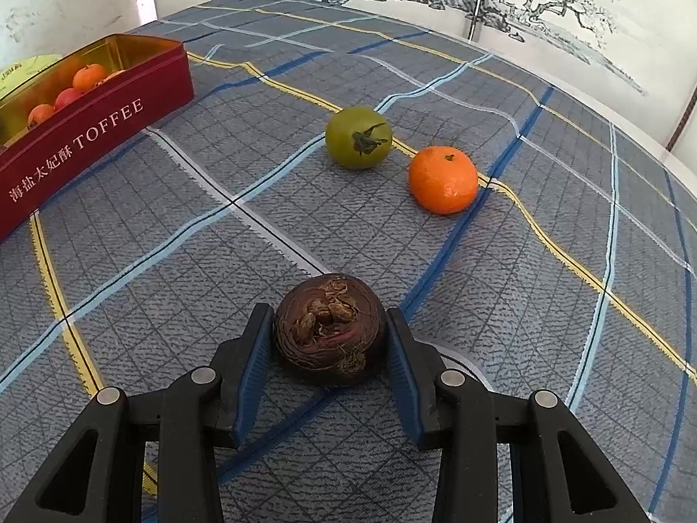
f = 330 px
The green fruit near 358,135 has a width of 3.7 cm.
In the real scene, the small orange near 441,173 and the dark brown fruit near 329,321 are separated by 9.2 cm, point to point.
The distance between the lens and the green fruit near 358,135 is 16.7 cm.
